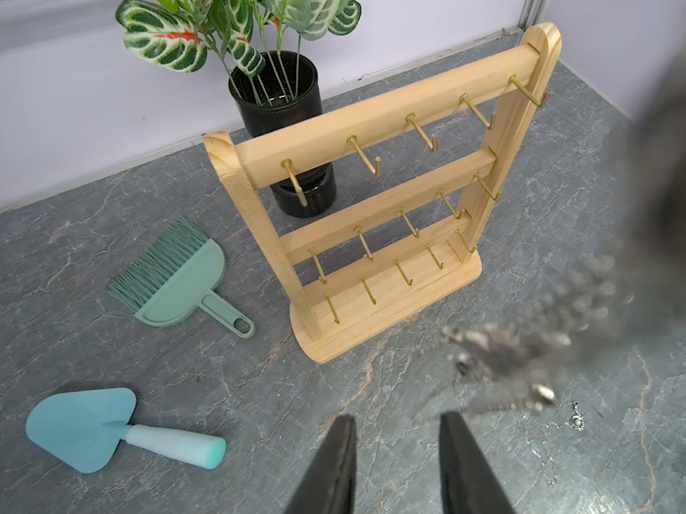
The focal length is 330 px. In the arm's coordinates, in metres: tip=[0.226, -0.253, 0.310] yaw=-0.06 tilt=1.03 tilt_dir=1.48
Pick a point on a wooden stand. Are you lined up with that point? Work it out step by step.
Wooden stand: pixel (375, 121)
Going straight down, the gripper lands at: (379, 458)
Offset right in the picture ≈ -0.008 m
Offset up in the picture ≈ 0.154 m
Picture right, in the arm's axes = (cos(yaw), sin(yaw)) = (cos(-0.06), sin(-0.06)) = (0.998, -0.060)
Picture up, in the arm's axes = (-sin(yaw), cos(yaw)) = (0.060, 0.998)
Move = offset right * picture right + offset up * picture up = -0.008 * (0.998, -0.060) + 0.154 * (0.060, 0.998) = (0.001, 0.154) m
Target = tip + move = (0.226, -0.253) + (0.001, 0.154) = (0.227, -0.099) m
Distance to move = sqrt(0.001^2 + 0.154^2) = 0.154 m
Lined up (within 0.02 m)? 0.154 >= 0.02, so no
